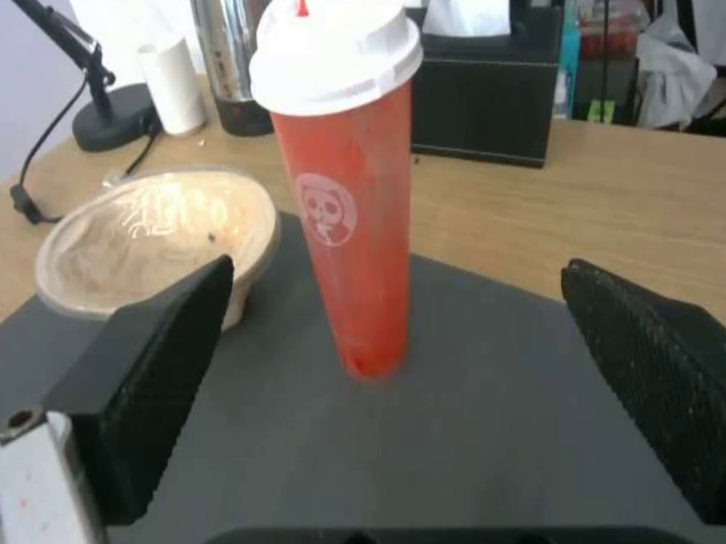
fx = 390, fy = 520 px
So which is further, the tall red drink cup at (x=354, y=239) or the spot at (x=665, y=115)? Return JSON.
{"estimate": "spot at (x=665, y=115)"}
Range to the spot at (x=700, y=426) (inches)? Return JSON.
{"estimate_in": 2.9}
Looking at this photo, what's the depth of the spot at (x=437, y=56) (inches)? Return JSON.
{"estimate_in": 16.8}
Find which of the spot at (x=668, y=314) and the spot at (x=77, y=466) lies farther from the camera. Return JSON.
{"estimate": "spot at (x=668, y=314)"}
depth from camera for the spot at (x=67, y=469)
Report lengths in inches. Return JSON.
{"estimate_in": 2.4}
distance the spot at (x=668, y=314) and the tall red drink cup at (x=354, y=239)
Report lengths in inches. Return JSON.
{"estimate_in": 6.2}
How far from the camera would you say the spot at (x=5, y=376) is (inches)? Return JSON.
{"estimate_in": 13.9}
